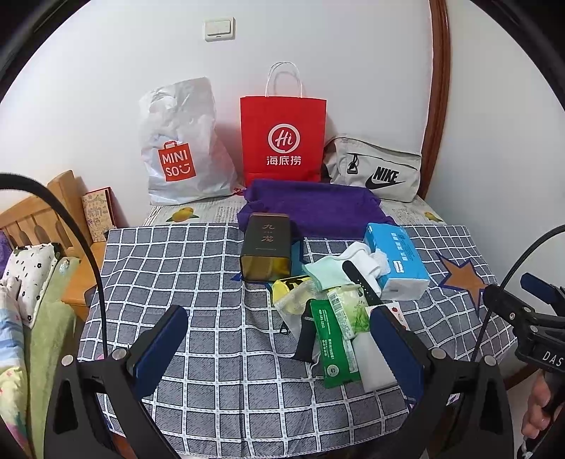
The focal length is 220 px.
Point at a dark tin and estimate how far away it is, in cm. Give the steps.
Position in the image: (267, 247)
Endpoints: (241, 249), (291, 249)
Apparent span = 291 - 241 = 50 px
Physical span ≈ 7.6 cm
Depth = focal length * physical span / apparent span = 220 * 7.6 / 50 = 33.4 cm
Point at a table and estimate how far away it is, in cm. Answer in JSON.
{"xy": [170, 268], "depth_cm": 36.9}
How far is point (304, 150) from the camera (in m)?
0.556
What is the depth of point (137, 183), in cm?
65.3
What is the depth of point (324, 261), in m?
0.355
